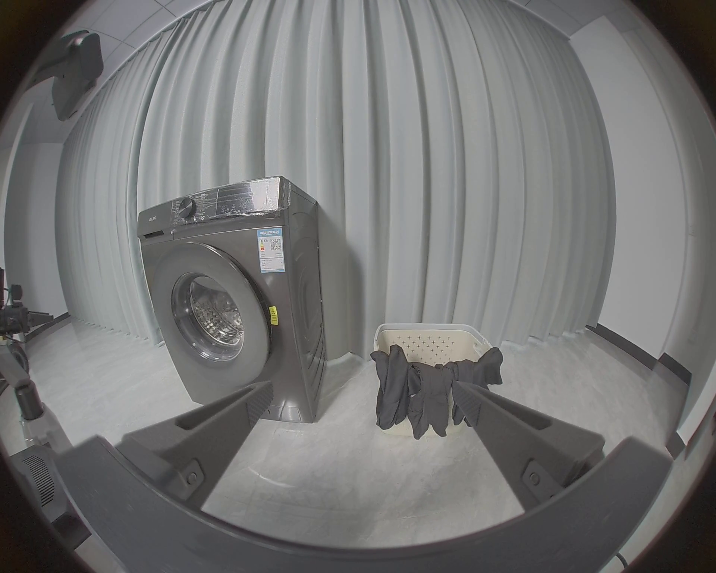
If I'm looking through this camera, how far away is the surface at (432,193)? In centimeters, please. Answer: 84.6
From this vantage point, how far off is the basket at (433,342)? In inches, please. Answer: 28.6
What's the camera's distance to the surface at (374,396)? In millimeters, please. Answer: 796
